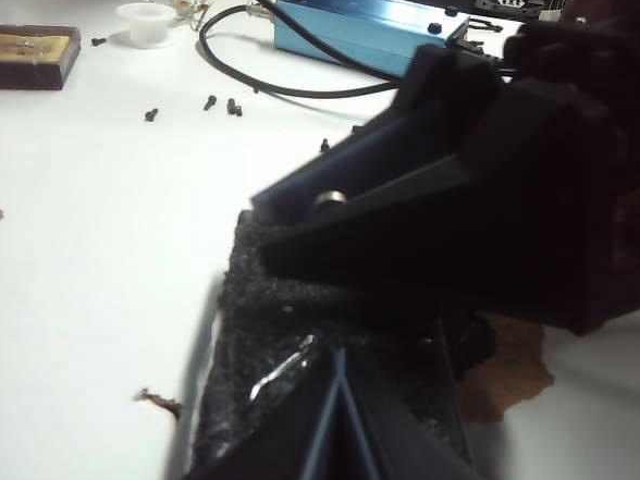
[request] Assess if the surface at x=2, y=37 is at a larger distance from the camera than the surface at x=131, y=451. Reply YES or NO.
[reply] YES
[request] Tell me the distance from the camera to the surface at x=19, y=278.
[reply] 18.7 centimetres
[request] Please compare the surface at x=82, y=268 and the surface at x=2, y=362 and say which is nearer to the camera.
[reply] the surface at x=2, y=362
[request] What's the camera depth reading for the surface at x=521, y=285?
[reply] 11.9 centimetres
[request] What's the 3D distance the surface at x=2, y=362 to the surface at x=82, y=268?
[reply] 4.5 centimetres
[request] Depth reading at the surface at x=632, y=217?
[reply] 10.6 centimetres
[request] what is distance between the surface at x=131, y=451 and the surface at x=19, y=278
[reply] 8.7 centimetres
